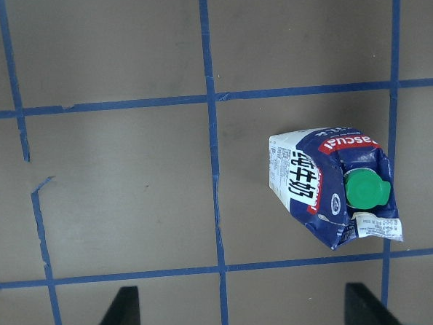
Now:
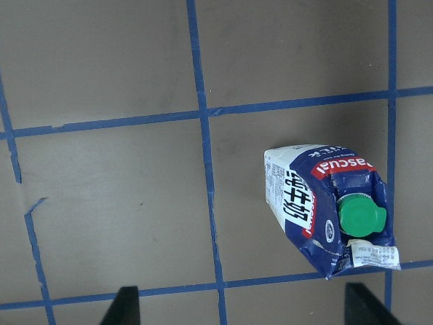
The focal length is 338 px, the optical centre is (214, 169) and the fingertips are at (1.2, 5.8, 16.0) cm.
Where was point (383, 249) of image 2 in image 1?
[386, 221]
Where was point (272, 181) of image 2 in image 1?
[277, 164]
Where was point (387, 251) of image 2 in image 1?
[390, 223]
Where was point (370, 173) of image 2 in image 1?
[375, 150]
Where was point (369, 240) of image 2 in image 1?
[373, 212]
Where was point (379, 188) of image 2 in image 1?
[384, 163]
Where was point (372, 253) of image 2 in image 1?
[376, 225]
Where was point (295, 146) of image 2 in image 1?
[300, 130]
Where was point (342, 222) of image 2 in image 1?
[348, 194]
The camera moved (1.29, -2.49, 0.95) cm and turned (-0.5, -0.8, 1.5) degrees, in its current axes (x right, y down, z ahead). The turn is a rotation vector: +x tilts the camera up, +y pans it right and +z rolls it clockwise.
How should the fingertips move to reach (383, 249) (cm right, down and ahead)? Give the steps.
In image 1: (386, 221)
Lens distortion: small
With the camera's turn undone = (386, 221) rotated by (0.5, 0.8, -1.5) degrees = (393, 214)
Shift in y = 214 - 249 = -35 px
Pixels from centre = 214 - 169 = 45 px
Depth = (focal length * move down - pixels from centre * move ahead) / shift = (338 * (-2.49) - 45 * 0.95) / (-35) = (-841.62 - 42.75) / (-35) = -884.37 / (-35) = 25.3 cm
Right of the camera = (x - centre x) * depth / focal length = (383 - 214) * 25.3 / 338 = 12.6 cm
Down from the camera = (y - centre y) * depth / focal length = (249 - 169) * 25.3 / 338 = 6.0 cm
Offset = (right, down, depth) - fingertips = (12.6, 6.0, 25.3) - (1.2, 5.8, 16.0) = (11.4, 0.2, 9.3) cm
Between the fingers? no
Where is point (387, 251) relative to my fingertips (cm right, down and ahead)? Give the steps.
In image 1: (390, 223)
Lens distortion: small
With the camera's turn undone = (390, 223) rotated by (0.5, 0.8, -1.5) degrees = (397, 216)
Shift in y = 216 - 251 = -35 px
Pixels from centre = 216 - 169 = 47 px
Depth = (focal length * move down - pixels from centre * move ahead) / shift = (338 * (-2.49) - 47 * 0.95) / (-35) = (-841.62 - 44.65) / (-35) = -886.27 / (-35) = 25.3 cm
Right of the camera = (x - centre x) * depth / focal length = (387 - 214) * 25.3 / 338 = 12.9 cm
Down from the camera = (y - centre y) * depth / focal length = (251 - 169) * 25.3 / 338 = 6.1 cm
Offset = (right, down, depth) - fingertips = (12.9, 6.1, 25.3) - (1.2, 5.8, 16.0) = (11.7, 0.3, 9.3) cm
Between the fingers? no
